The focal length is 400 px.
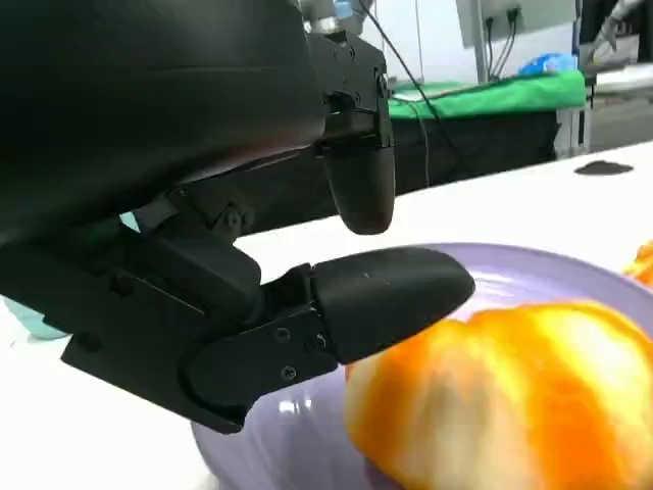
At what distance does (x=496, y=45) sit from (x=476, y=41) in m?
0.091

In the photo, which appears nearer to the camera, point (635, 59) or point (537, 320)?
point (537, 320)

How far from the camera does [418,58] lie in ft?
6.311

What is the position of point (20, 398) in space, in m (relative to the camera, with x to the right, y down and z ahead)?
(-0.187, 0.092, 0.239)

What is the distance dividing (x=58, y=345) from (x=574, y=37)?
2.164 meters

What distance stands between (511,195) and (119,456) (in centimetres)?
40.6

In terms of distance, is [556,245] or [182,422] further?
[556,245]

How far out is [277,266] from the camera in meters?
0.366

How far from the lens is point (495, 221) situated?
36.4cm

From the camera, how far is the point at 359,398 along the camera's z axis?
0.419 ft

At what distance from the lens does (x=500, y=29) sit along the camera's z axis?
1237 millimetres

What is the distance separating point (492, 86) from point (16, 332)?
0.802 metres

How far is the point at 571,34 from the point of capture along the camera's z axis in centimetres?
172.1

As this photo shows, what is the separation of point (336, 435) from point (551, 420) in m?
0.088

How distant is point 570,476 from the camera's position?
0.090 meters

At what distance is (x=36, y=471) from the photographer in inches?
7.09

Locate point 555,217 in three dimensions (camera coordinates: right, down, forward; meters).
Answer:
(0.192, -0.025, 0.343)

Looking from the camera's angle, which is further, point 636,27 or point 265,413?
point 636,27

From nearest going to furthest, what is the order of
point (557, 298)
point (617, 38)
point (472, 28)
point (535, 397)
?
1. point (535, 397)
2. point (557, 298)
3. point (472, 28)
4. point (617, 38)

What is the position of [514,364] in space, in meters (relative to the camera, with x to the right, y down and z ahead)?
(0.049, 0.032, 0.107)

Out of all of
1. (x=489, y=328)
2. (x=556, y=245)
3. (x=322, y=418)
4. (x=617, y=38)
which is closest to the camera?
(x=489, y=328)

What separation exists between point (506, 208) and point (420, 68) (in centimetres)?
176.7

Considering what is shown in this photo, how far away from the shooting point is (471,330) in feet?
0.407
